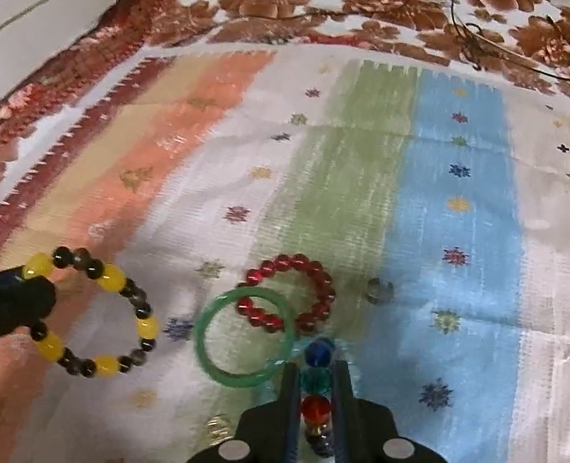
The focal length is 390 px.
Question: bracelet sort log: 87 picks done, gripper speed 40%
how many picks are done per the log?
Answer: The log says 87 picks are done.

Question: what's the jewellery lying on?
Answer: A striped cloth with small star-like motifs

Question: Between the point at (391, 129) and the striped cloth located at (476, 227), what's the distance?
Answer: approx. 16.3cm

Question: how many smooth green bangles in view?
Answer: Just one

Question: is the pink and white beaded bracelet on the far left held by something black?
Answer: The beaded bracelet on the far left is yellow and black, not pink and white, and something black is at its edge.

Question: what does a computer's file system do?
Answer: It organises how files are stored, named and found on a drive.

